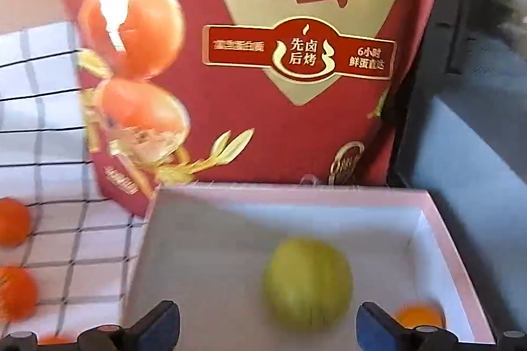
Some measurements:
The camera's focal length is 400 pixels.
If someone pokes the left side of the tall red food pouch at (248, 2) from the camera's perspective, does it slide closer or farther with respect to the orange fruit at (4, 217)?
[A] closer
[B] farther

B

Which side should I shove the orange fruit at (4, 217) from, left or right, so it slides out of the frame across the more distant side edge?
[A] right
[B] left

B

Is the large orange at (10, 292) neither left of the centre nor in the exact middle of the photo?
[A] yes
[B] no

B

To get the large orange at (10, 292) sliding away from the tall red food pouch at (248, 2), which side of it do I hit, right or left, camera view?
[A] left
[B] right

B

